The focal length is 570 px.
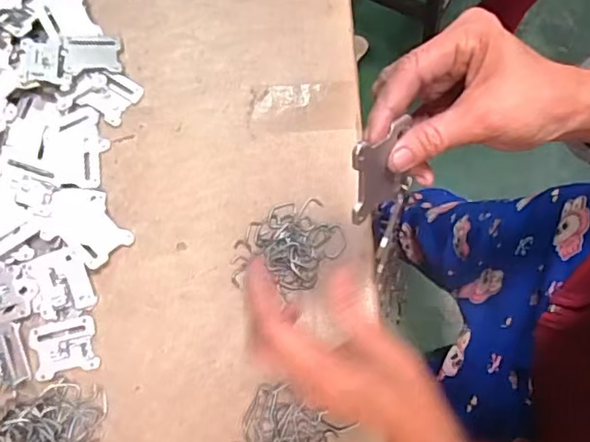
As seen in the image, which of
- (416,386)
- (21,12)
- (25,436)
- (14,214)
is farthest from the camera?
(21,12)

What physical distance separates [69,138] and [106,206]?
71 mm

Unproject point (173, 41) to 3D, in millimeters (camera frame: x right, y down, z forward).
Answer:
(-111, -167, 564)

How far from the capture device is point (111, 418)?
46.1 cm

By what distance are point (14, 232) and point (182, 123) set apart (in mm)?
166

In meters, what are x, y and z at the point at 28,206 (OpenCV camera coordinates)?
(-0.217, -0.010, 0.501)

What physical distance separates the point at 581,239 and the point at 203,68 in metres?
0.381

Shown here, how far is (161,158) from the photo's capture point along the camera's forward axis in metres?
0.526

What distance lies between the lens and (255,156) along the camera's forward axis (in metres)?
0.514

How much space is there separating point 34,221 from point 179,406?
0.640 ft

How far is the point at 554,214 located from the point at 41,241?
0.467 metres

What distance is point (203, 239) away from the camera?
0.500 meters

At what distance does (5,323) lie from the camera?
48.7cm

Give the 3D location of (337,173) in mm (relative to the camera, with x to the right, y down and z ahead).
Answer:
(39, -40, 497)

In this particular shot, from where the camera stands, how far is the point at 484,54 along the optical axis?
11.16 inches

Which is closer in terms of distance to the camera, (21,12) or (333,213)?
(333,213)

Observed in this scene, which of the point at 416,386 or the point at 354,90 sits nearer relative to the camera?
the point at 416,386

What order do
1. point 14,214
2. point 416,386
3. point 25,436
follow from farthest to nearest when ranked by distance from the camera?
1. point 14,214
2. point 25,436
3. point 416,386

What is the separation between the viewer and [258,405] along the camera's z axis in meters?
0.446

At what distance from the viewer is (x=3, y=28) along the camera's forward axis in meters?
0.554

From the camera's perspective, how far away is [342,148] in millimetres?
504

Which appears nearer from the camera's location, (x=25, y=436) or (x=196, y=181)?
(x=25, y=436)

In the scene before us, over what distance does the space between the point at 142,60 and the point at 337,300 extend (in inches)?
11.62
